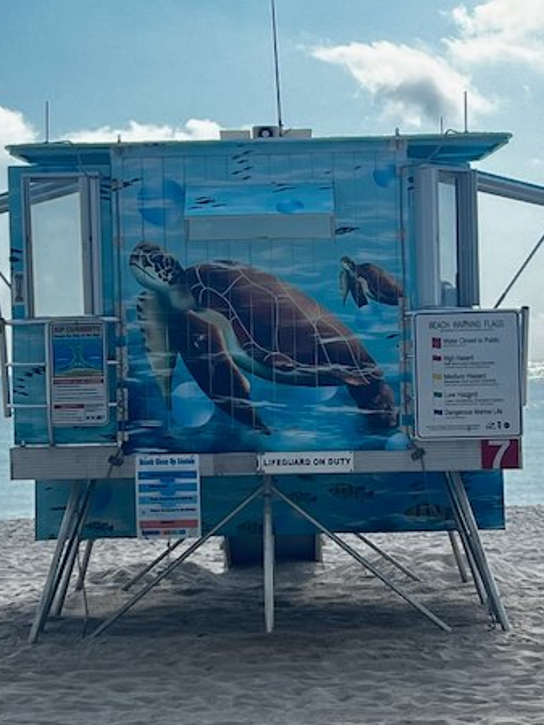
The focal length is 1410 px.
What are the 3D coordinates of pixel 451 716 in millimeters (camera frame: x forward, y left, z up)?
(8520, -1070, -2113)

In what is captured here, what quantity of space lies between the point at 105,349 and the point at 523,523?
1095 cm

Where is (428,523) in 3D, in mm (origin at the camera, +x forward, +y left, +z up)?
(11307, -1247, -1285)

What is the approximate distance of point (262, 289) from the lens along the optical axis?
1058 cm

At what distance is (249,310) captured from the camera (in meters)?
10.6

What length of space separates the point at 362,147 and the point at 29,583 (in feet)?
20.6

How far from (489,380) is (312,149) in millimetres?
2195

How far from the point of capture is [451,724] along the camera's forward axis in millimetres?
8324

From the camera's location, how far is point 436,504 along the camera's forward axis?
37.1 ft

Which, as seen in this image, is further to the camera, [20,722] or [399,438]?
[399,438]

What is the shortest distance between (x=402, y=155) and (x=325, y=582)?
4.76m

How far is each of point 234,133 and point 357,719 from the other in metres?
4.67

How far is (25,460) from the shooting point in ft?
34.5

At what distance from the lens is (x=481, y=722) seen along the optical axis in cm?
836

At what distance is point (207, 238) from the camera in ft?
34.7

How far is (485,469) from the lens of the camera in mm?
10582

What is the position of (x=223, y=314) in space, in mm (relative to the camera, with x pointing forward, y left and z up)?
(10574, 364, 364)

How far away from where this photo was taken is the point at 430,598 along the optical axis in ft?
41.5

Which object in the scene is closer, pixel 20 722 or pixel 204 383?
pixel 20 722

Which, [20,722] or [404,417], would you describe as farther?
[404,417]

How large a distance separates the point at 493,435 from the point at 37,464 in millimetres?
3402
